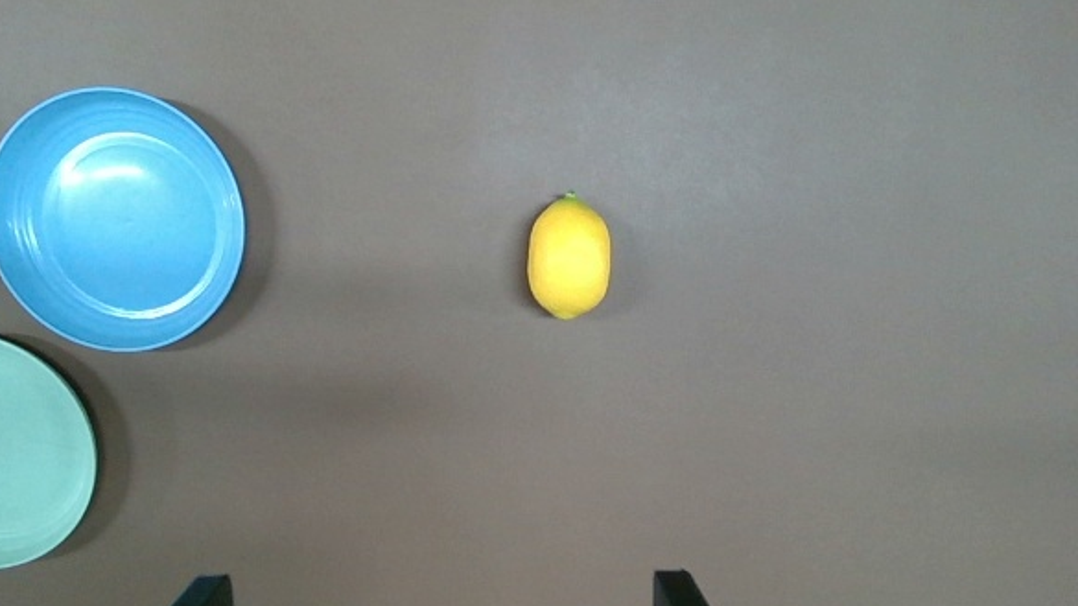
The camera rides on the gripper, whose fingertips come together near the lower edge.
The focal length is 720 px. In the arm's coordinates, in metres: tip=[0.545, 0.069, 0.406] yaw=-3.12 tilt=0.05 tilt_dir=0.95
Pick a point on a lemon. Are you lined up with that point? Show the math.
Lemon: at (568, 238)
Going straight down, the gripper lands at: (489, 318)
Offset right in the picture ≈ 0.056 m
Offset up in the picture ≈ 0.065 m
Picture right, in the arm's axes = (cos(yaw), sin(yaw)) = (cos(-3.12), sin(-3.12)) = (-1.000, -0.022)
Picture up, in the arm's axes = (-sin(yaw), cos(yaw)) = (0.022, -1.000)
Move = offset right · picture right + offset up · picture up = 0.056 · (-1.000, -0.022) + 0.065 · (0.022, -1.000) = (-0.055, -0.066) m
Goal = tip + move = (0.545, 0.069) + (-0.055, -0.066) = (0.490, 0.003) m
Distance to move = √((-0.055)² + (-0.066)²) = 0.086 m
Lined up (within 0.02 m)? 0.086 ≥ 0.02, so no
